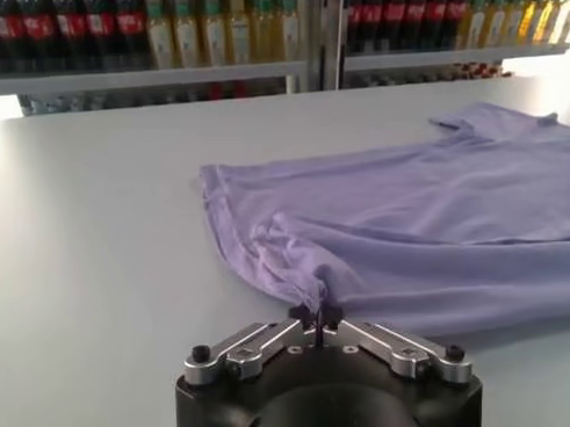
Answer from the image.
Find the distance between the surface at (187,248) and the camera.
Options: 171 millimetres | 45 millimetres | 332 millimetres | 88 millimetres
332 millimetres

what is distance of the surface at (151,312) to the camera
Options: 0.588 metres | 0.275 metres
0.275 metres

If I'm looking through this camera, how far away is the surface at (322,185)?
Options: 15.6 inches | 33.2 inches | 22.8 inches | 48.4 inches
15.6 inches

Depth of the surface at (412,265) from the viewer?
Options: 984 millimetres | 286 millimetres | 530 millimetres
286 millimetres

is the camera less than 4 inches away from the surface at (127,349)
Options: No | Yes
No

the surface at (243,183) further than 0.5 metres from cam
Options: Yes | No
No

